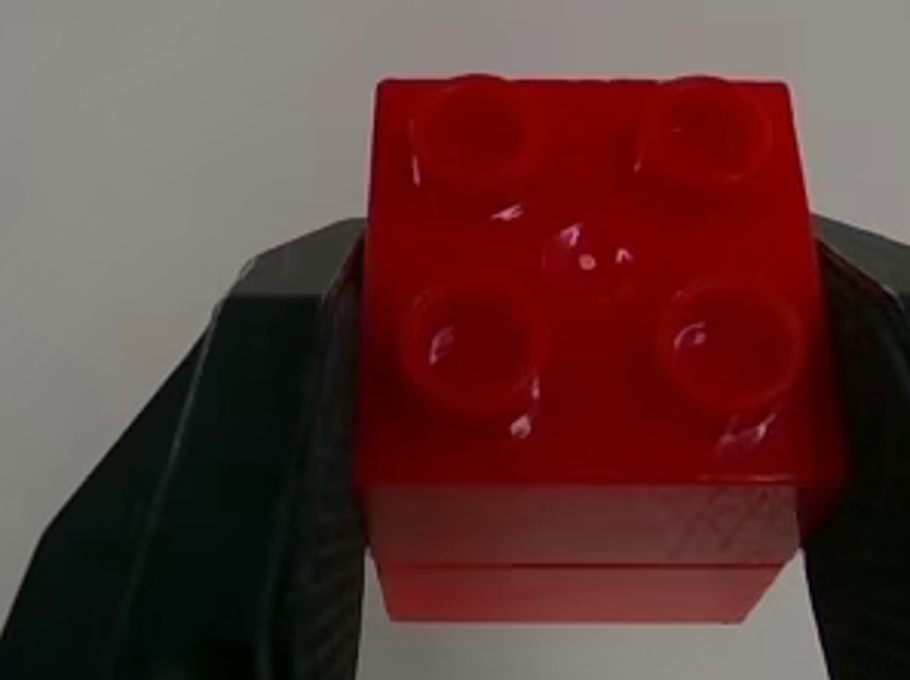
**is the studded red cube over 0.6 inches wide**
Yes.

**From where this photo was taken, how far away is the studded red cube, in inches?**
3.2 inches from the camera.

